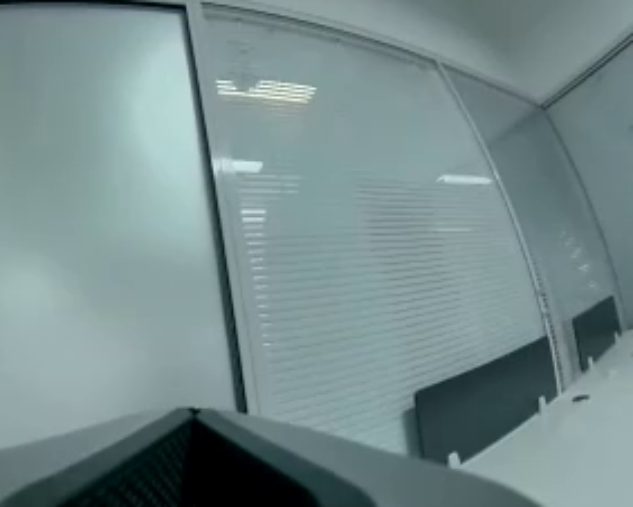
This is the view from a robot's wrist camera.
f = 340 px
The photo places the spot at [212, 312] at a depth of 69.9 cm.
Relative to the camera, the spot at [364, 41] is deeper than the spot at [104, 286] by 78.6 cm.
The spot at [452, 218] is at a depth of 122.9 cm.
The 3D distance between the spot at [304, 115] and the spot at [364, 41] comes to 65.2 cm.
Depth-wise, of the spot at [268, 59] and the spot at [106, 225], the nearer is the spot at [106, 225].
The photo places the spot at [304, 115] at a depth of 102.1 cm.
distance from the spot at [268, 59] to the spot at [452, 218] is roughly 82.6 cm
